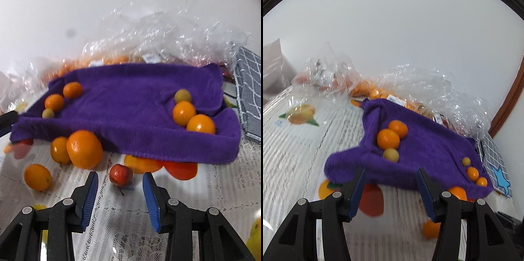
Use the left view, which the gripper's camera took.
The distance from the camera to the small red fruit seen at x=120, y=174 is 12.5 cm.
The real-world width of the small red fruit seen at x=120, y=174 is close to 2.2 cm.
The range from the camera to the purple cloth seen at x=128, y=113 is 20.7 cm.
